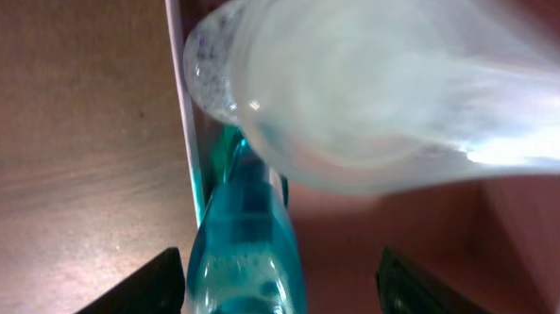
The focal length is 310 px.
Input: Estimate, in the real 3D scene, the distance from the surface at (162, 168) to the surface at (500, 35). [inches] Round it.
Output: That's roughly 10 in.
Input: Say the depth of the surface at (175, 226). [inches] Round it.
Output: The depth is 9 in.
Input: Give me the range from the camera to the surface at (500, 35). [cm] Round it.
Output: 19 cm or so.
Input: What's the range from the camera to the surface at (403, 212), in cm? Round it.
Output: Close to 24 cm.
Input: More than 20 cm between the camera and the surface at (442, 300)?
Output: no
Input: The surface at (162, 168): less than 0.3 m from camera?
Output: yes
